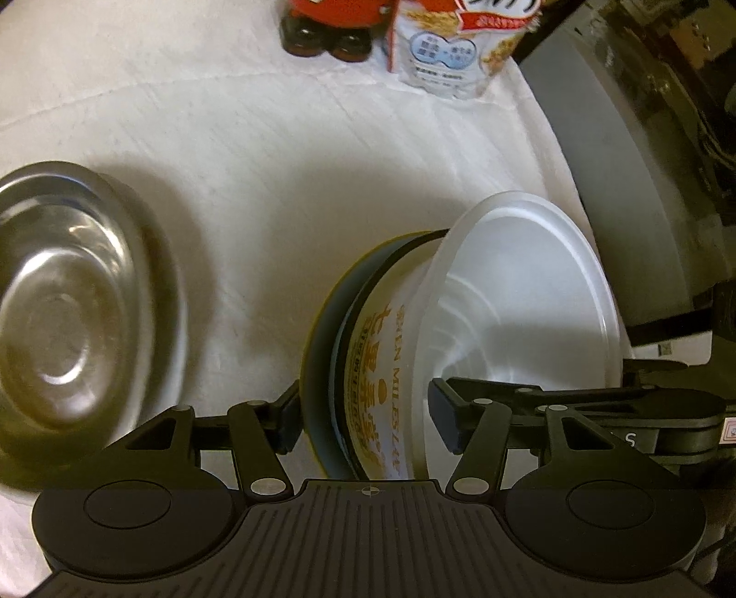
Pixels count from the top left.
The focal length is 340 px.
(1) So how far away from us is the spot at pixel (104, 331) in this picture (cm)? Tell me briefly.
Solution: 15.7cm from the camera.
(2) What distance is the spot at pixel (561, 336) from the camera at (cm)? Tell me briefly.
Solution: About 16.4cm.
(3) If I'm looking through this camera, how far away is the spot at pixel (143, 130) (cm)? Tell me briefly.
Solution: 18.6cm.
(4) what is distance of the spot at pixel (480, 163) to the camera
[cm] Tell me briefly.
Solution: Roughly 28.7cm.
